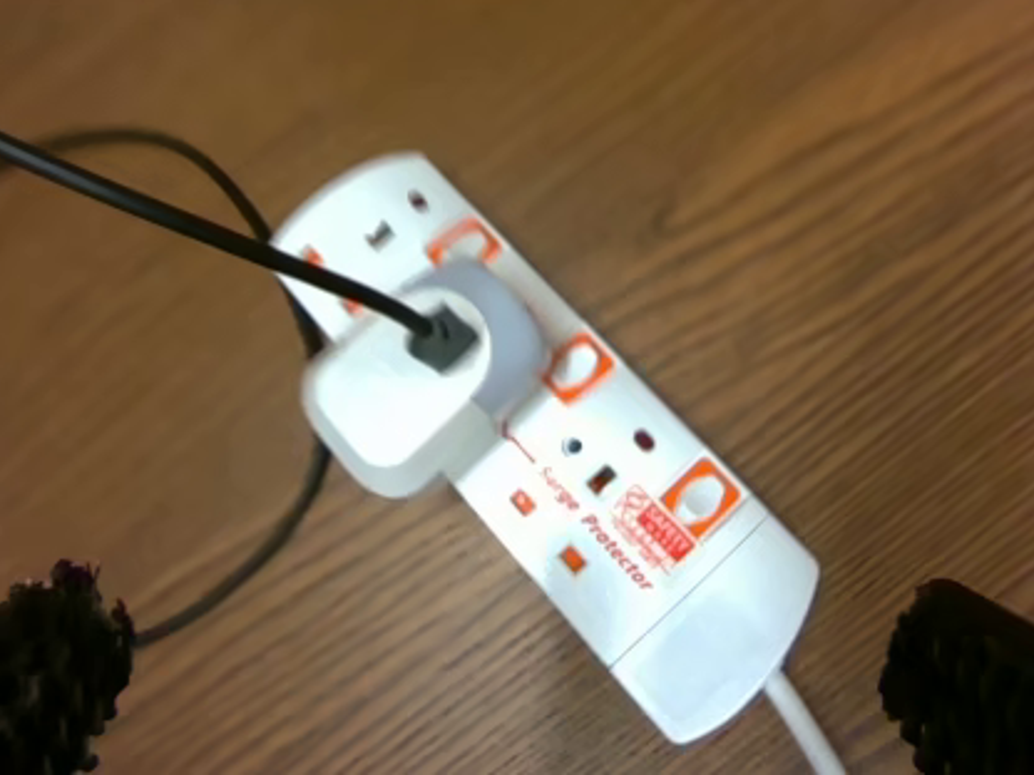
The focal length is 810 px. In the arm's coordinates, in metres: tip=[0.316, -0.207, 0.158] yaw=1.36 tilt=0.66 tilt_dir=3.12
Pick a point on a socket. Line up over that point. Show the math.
Socket: at (657, 550)
Going straight down, the gripper lands at: (594, 549)
Gap right in the picture ≈ 0.018 m
Gap up in the picture ≈ 0.001 m
Picture right, in the arm's axes = (cos(yaw), sin(yaw)) = (cos(1.36), sin(1.36)) = (0.209, 0.978)
Picture up, in the arm's axes = (-sin(yaw), cos(yaw)) = (-0.978, 0.209)
Move = gap right × picture right + gap up × picture up = 0.018 × (0.209, 0.978) + 0.001 × (-0.978, 0.209) = (0.003, 0.018) m
Target = tip + move = (0.316, -0.207) + (0.003, 0.018) = (0.319, -0.189) m
Length of the move = √(0.003² + 0.018²) = 0.018 m
Lined up to begin with (within 0.02 m)? 0.018 < 0.02, so yes
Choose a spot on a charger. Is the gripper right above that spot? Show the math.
Charger: at (80, 177)
Going straight down, the gripper lands at: (594, 549)
Gap right in the picture ≈ -0.089 m
Gap up in the picture ≈ 0.074 m
Picture right, in the arm's axes = (cos(yaw), sin(yaw)) = (cos(1.36), sin(1.36)) = (0.209, 0.978)
Picture up, in the arm's axes = (-sin(yaw), cos(yaw)) = (-0.978, 0.209)
Move = gap right × picture right + gap up × picture up = -0.089 × (0.209, 0.978) + 0.074 × (-0.978, 0.209) = (-0.091, -0.072) m
Target = tip + move = (0.316, -0.207) + (-0.091, -0.072) = (0.225, -0.279) m
Length of the move = √((-0.091)² + (-0.072)²) = 0.116 m
Lined up (within 0.02 m)? 0.116 ≥ 0.02, so no
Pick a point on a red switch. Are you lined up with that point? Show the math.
Red switch: at (580, 366)
Going straight down, the gripper lands at: (594, 549)
Gap right in the picture ≈ -0.004 m
Gap up in the picture ≈ 0.055 m
Picture right, in the arm's axes = (cos(yaw), sin(yaw)) = (cos(1.36), sin(1.36)) = (0.209, 0.978)
Picture up, in the arm's axes = (-sin(yaw), cos(yaw)) = (-0.978, 0.209)
Move = gap right × picture right + gap up × picture up = -0.004 × (0.209, 0.978) + 0.055 × (-0.978, 0.209) = (-0.055, 0.008) m
Target = tip + move = (0.316, -0.207) + (-0.055, 0.008) = (0.261, -0.199) m
Length of the move = √((-0.055)² + 0.008²) = 0.056 m
Lined up (within 0.02 m)? 0.056 ≥ 0.02, so no
